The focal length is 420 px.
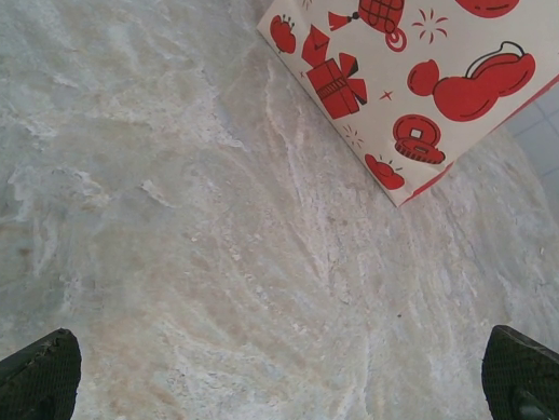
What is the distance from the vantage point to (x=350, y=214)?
1.130 feet

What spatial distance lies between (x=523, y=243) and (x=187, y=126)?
0.382m

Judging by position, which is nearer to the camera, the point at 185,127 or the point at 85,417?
the point at 85,417

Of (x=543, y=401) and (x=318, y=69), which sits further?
(x=318, y=69)

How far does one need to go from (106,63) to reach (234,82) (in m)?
0.099

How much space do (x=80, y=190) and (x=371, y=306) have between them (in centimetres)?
21.3

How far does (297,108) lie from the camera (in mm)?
367

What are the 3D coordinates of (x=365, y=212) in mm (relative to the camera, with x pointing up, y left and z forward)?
(-2, -72, 355)

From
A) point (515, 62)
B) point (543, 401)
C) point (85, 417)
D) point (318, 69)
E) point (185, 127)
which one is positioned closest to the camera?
point (543, 401)

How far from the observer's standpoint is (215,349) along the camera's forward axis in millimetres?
242

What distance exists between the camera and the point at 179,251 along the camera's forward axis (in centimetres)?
25.7

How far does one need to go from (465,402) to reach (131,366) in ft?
0.818

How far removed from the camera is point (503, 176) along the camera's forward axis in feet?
1.644

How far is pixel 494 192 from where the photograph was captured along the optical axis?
1.558 feet

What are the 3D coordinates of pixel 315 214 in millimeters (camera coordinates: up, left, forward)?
(-3, -28, 325)

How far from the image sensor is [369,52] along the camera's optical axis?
30.0 centimetres

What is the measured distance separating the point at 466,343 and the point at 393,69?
8.95 inches

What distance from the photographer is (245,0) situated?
39.8cm

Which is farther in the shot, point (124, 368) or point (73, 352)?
point (124, 368)

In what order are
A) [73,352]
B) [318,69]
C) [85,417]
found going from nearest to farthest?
[73,352] < [85,417] < [318,69]

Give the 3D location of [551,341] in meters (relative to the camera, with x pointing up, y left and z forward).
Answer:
(-0.127, -0.264, 0.409)

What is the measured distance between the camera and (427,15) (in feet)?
0.844

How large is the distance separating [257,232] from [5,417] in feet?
0.732
